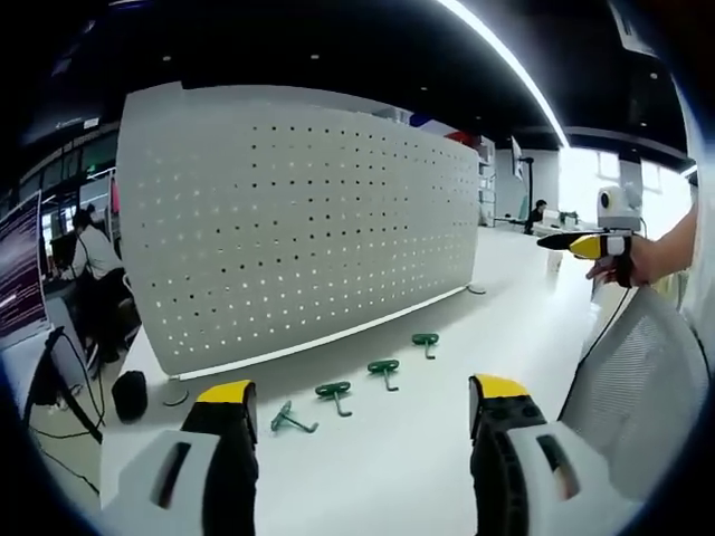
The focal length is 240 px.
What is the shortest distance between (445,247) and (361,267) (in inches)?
8.91

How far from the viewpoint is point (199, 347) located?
26.8 centimetres

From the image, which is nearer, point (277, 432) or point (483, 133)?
point (277, 432)

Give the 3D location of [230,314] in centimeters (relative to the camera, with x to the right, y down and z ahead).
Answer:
(-17.9, 5.8, 28.7)

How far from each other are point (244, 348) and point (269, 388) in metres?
0.074

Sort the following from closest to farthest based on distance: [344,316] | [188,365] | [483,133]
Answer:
[188,365]
[344,316]
[483,133]

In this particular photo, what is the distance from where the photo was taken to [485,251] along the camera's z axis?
3.347ft

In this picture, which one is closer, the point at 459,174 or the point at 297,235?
the point at 297,235

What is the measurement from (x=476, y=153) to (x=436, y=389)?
1.819ft

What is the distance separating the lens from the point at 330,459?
0.588 ft

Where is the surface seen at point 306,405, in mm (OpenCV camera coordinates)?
(-67, 163, 251)

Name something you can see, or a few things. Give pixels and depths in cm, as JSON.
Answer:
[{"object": "white desk", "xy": [391, 447], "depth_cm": 19.4}, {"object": "upright perforated mounting plate", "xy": [302, 225], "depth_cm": 31.5}]

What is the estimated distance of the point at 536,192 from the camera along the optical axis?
4.148 meters

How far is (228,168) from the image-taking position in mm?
237

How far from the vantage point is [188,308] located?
0.250 meters

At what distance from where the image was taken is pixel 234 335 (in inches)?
11.64

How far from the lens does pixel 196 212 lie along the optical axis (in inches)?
9.06

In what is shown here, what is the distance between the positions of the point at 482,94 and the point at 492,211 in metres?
2.618
